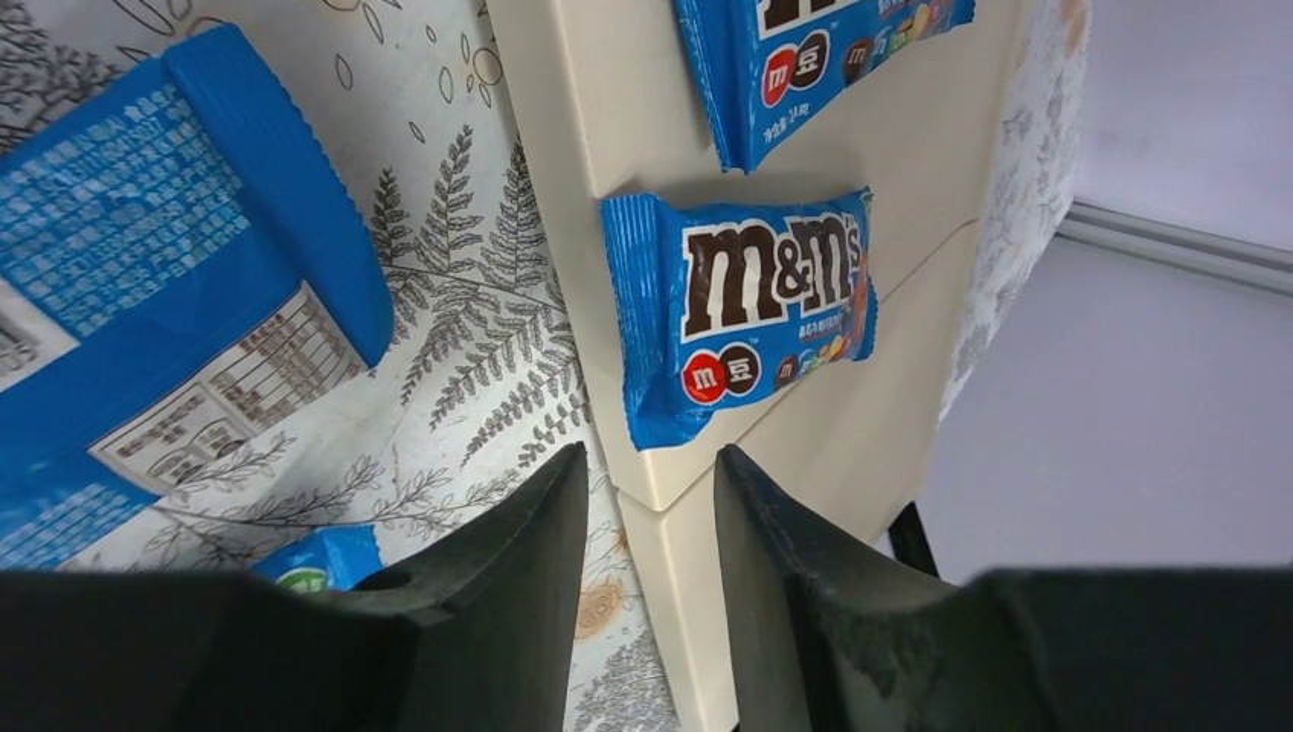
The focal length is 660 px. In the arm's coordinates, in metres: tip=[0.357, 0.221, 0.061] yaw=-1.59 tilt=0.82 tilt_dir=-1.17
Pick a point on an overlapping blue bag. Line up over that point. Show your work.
Overlapping blue bag: pixel (195, 298)
Spot straight below the gripper: (505, 360)
Error right in the picture ≈ -0.066 m
Error up in the picture ≈ 0.052 m
Picture right, in the arm's axes = (cos(yaw), sin(yaw)) = (cos(-1.59), sin(-1.59)) = (-0.019, -1.000)
Picture up, in the arm's axes = (-sin(yaw), cos(yaw)) = (1.000, -0.019)
Move = error right × picture right + error up × picture up = -0.066 × (-0.019, -1.000) + 0.052 × (1.000, -0.019) = (0.053, 0.065) m
New position = tip + move = (0.357, 0.221) + (0.053, 0.065) = (0.410, 0.286) m
Distance to move = √(0.053² + 0.065²) = 0.084 m
Lined up before moving (within 0.02 m)? 0.084 ≥ 0.02, so no
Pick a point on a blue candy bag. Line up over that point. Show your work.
Blue candy bag: pixel (738, 278)
Spot straight below the gripper: (505, 360)
Error right in the picture ≈ 0.041 m
Error up in the picture ≈ 0.027 m
Picture right, in the arm's axes = (cos(yaw), sin(yaw)) = (cos(-1.59), sin(-1.59)) = (-0.019, -1.000)
Picture up, in the arm's axes = (-sin(yaw), cos(yaw)) = (1.000, -0.019)
Move = error right × picture right + error up × picture up = 0.041 × (-0.019, -1.000) + 0.027 × (1.000, -0.019) = (0.026, -0.042) m
New position = tip + move = (0.357, 0.221) + (0.026, -0.042) = (0.383, 0.179) m
Distance to move = √(0.026² + (-0.042)²) = 0.049 m
Lined up before moving (within 0.02 m)? 0.049 ≥ 0.02, so no
